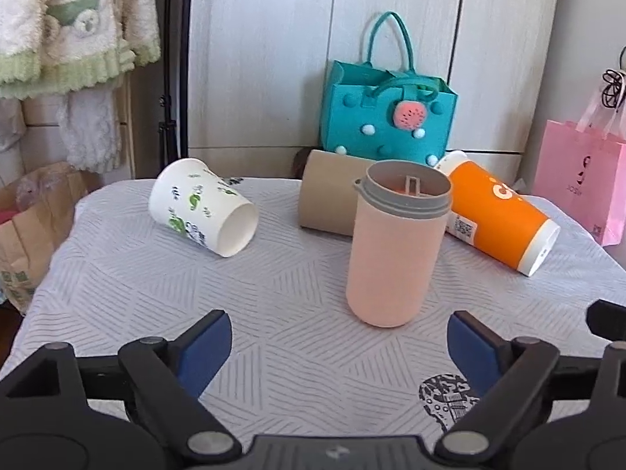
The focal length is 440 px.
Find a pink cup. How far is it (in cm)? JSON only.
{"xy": [405, 199], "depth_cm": 26.1}
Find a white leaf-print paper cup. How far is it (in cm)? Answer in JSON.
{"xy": [189, 199], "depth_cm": 35.3}
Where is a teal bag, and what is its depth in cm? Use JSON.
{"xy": [376, 113], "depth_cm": 92.7}
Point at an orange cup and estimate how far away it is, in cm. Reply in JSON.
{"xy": [489, 217], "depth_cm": 40.0}
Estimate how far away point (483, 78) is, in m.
1.171
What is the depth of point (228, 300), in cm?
32.4
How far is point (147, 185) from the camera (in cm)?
46.1
